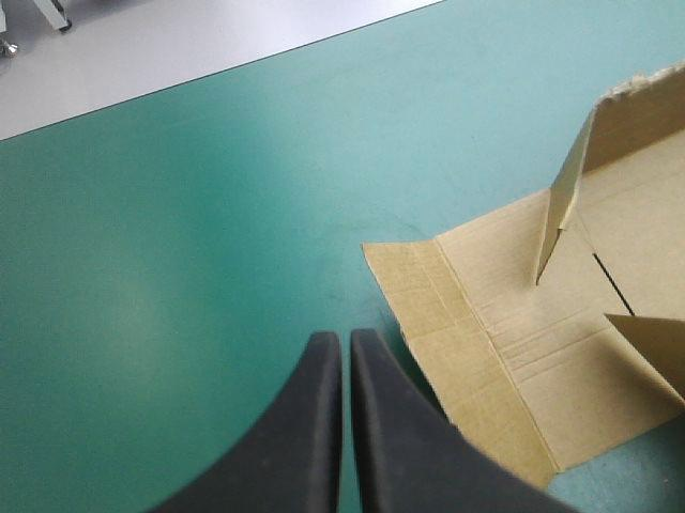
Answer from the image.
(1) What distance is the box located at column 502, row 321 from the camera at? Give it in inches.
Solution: About 15.5 in.
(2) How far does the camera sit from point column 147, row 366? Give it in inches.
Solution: About 16.5 in.
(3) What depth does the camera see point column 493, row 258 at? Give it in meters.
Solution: About 0.420 m.
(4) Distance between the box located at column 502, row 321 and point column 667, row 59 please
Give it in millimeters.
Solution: About 300 mm.
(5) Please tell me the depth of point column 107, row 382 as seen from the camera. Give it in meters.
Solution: About 0.417 m.
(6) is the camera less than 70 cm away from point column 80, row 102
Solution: No.
